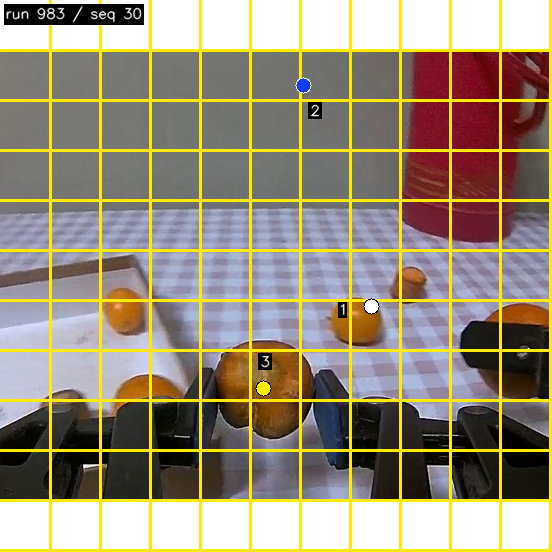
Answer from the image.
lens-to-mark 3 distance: 142 mm
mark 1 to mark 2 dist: 380 mm
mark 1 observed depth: 319 mm
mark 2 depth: 579 mm
